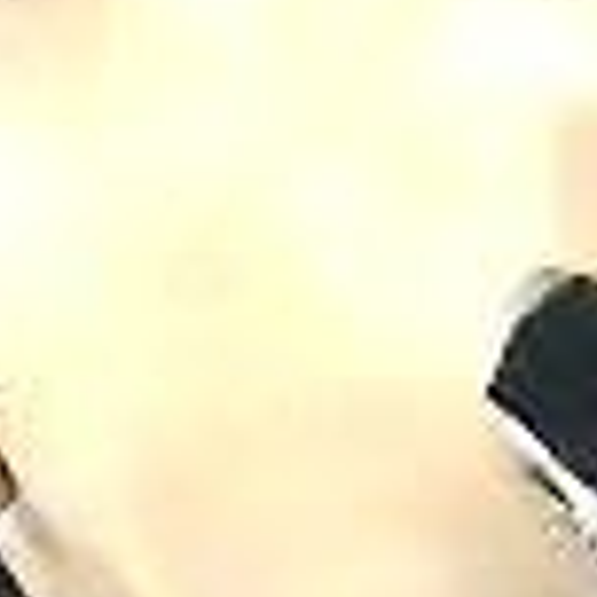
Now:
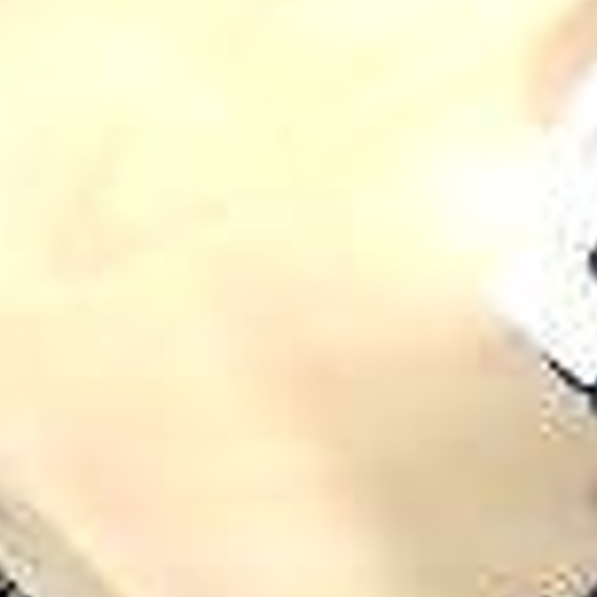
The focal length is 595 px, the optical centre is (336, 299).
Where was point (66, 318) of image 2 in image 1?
[164, 355]
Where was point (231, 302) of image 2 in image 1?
[329, 340]
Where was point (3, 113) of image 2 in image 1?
[130, 162]
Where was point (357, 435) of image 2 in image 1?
[436, 470]
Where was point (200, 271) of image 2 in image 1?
[303, 310]
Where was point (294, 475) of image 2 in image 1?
[370, 512]
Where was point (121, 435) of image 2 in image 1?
[201, 474]
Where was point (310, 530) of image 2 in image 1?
[379, 570]
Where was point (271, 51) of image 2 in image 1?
[387, 116]
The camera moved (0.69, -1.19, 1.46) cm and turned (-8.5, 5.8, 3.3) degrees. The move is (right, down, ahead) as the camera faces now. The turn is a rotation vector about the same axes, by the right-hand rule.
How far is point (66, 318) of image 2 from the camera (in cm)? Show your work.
Match in image 1: (164, 355)
Lens distortion: too large to triangulate
Estimated depth ≈ 17.9 cm
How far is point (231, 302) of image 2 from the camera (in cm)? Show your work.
Match in image 1: (329, 340)
Lens distortion: small
Without the rotation = (329, 340) rotated by (8.5, -5.8, -3.3) degrees = (268, 254)
Parallax in y = 254 - 302 = -48 px
Pixels from centre = 254 - 299 = -45 px
Depth = (focal length × move down - pixels from centre × move ahead) / parallax = (595 × (-1.19) - (-45) × 1.46) / (-48) = (-708.05 - (-65.7)) / (-48) = -642.35 / (-48) = 13.4 cm
